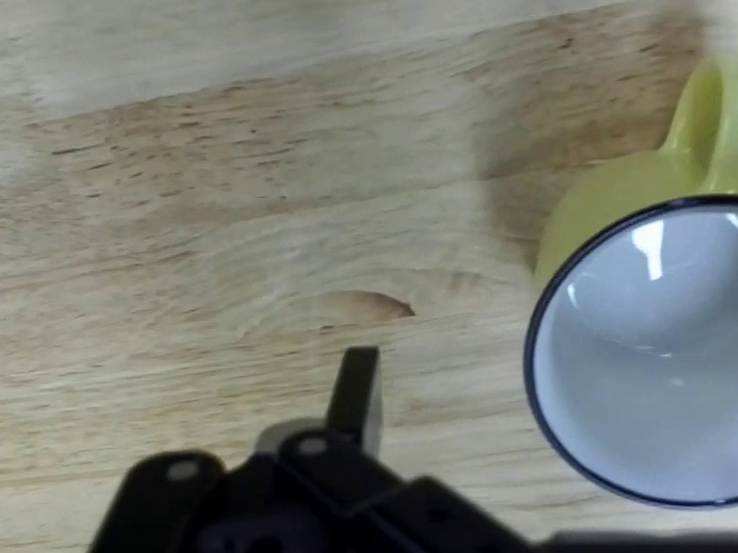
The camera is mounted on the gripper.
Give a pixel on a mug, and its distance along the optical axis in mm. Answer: (613, 199), 204 millimeters
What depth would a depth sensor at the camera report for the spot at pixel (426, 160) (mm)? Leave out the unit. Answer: 272
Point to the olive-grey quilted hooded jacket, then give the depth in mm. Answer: olive-grey quilted hooded jacket not visible
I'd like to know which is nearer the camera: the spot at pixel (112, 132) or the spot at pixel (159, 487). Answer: spot at pixel (159, 487)
